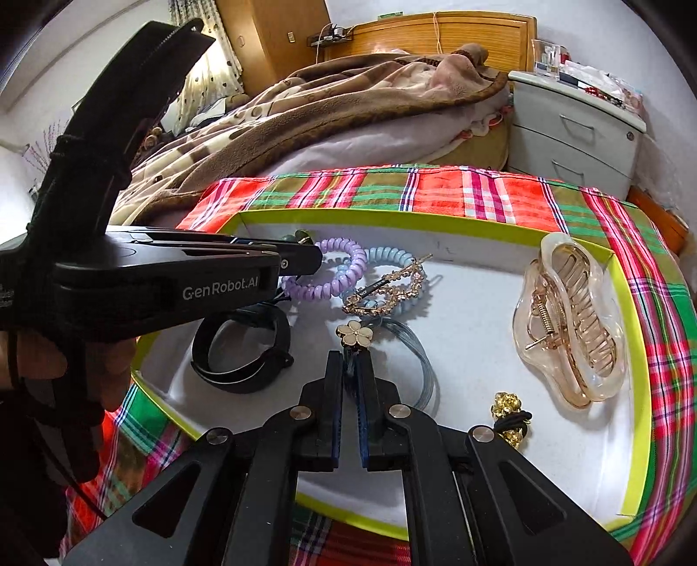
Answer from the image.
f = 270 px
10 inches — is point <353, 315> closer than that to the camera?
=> yes
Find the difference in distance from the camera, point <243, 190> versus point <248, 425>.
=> 6.5 inches
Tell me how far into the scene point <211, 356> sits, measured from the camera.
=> 6.0 inches
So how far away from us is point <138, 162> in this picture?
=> 52.6 inches
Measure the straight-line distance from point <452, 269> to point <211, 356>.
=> 6.3 inches
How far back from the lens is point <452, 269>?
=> 6.2 inches
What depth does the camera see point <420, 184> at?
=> 8.7 inches
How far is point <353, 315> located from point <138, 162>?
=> 84.6 inches
